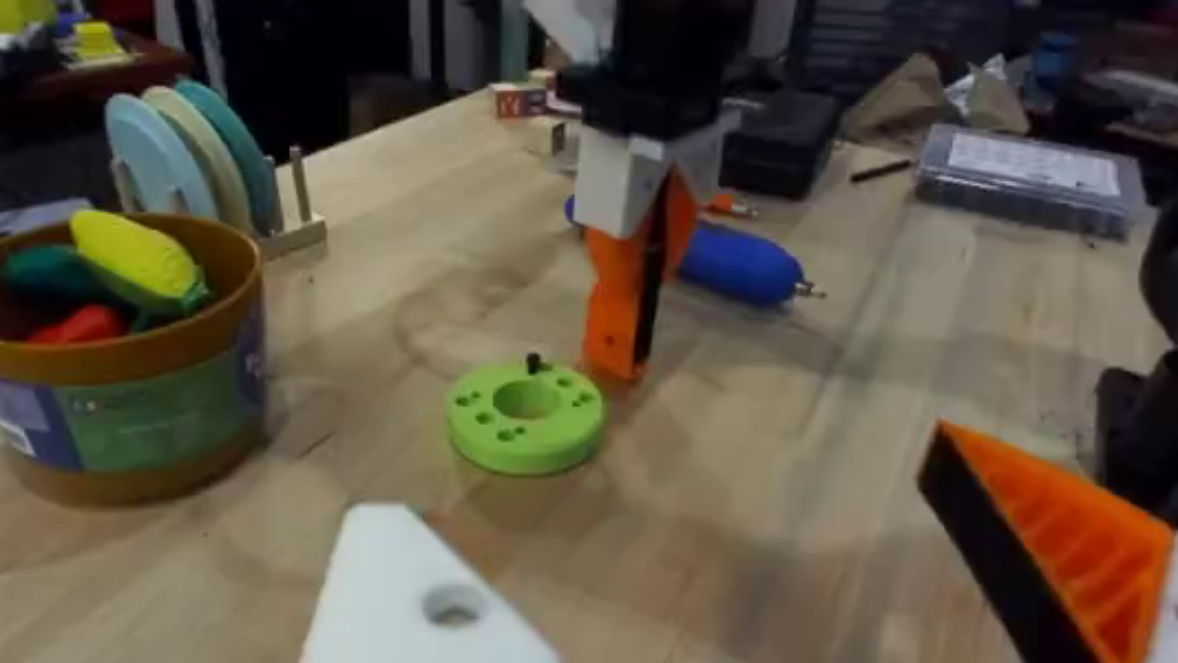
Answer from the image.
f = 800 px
Estimate the real-world distance between the bucket at pixel (129, 412) and the green disc at pixel (522, 418). Use centimeters.

20.0cm

Could you estimate how far the bucket is from the camera? Use centimeters.

36.5cm

Width across the green disc at pixel (522, 418), please. Use centimeters.

8.4cm

